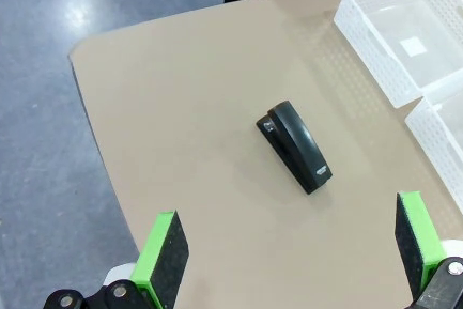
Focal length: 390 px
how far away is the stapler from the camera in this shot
approx. 18.3 inches
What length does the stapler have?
approx. 4.5 inches
